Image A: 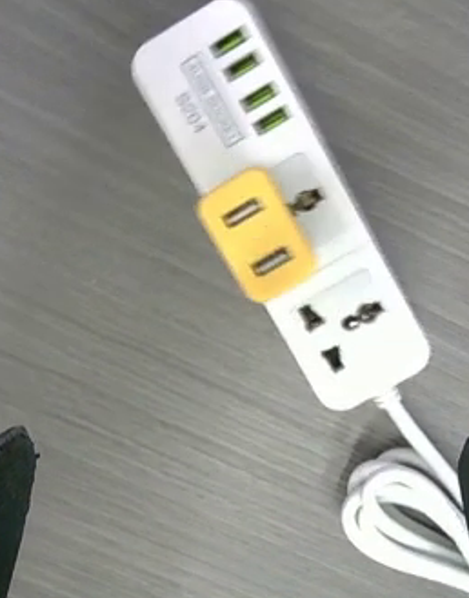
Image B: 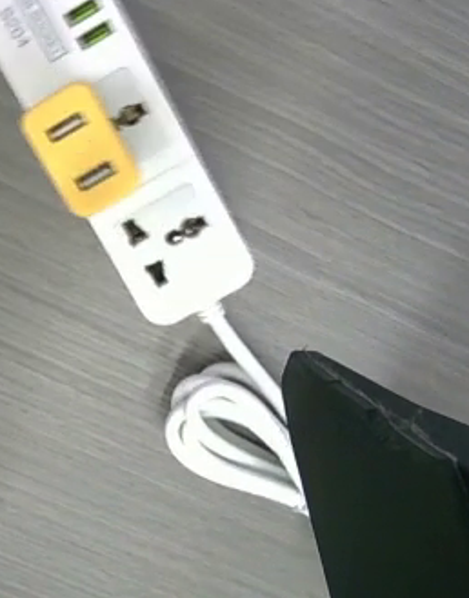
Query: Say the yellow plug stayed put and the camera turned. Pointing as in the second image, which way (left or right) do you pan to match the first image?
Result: left
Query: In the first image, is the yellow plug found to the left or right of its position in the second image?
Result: right
